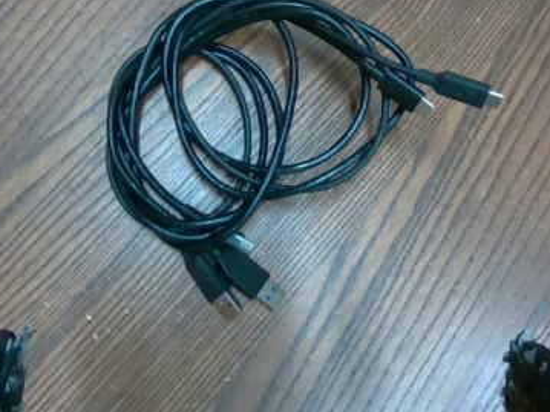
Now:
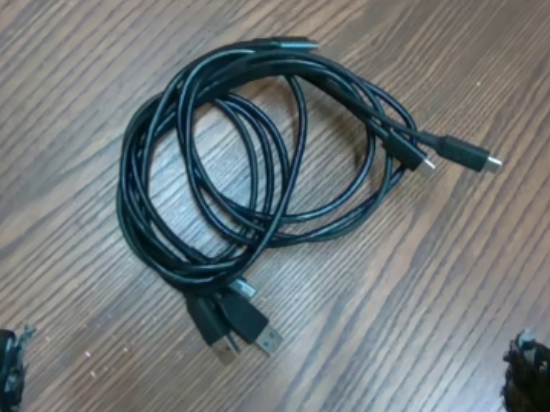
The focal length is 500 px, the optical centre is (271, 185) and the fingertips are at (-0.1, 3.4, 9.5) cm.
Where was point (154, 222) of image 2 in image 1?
[147, 181]
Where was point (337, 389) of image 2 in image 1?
[343, 340]
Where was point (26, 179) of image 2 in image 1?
[13, 145]
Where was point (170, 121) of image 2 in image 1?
[156, 76]
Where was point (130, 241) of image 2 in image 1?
[124, 201]
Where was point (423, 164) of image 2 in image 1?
[421, 103]
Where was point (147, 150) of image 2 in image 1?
[134, 108]
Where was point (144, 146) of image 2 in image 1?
[131, 103]
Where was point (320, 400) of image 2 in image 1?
[327, 352]
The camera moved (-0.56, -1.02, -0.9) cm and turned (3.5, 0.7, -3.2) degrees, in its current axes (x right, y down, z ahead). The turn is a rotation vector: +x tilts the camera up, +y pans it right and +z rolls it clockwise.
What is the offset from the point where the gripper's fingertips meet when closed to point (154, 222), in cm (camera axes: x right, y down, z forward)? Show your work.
Match in image 1: (147, 181)
Lens distortion: small
Without the rotation = (147, 181) rotated by (-3.5, -0.7, 3.2) degrees = (140, 204)
Disparity in y = 204 - 222 = -18 px
Pixels from centre = 204 - 185 = 19 px
Depth = (focal length * move down - pixels from centre * move ahead) / disparity = (500 * (-1.02) - 19 * (-0.9)) / (-18) = (-510 - (-17.1)) / (-18) = -492.9 / (-18) = 27.4 cm
Right of the camera = (x - centre x) * depth / focal length = (154 - 271) * 27.4 / 500 = -6.4 cm
Down from the camera = (y - centre y) * depth / focal length = (222 - 185) * 27.4 / 500 = 2.0 cm
From the fingertips = (right, down, depth) - fingertips = (-6.4, 2.0, 27.4) - (-0.1, 3.4, 9.5) = (-6.3, -1.4, 17.9) cm
Is that point where the fingertips would close? no
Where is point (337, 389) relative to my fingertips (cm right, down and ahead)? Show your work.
Match in image 1: (343, 340)
Lens distortion: small, but the shift is too small to rely on once the turn is undone
Depth by eye ≈ 27.7 cm
Right of the camera = (x - centre x) * depth / focal length = (337 - 271) * 27.7 / 500 = 3.7 cm
Down from the camera = (y - centre y) * depth / focal length = (389 - 185) * 27.7 / 500 = 11.3 cm
From the fingertips = (right, down, depth) - fingertips = (3.7, 11.3, 27.7) - (-0.1, 3.4, 9.5) = (3.8, 7.9, 18.2) cm
Is that point where the fingertips would close? no
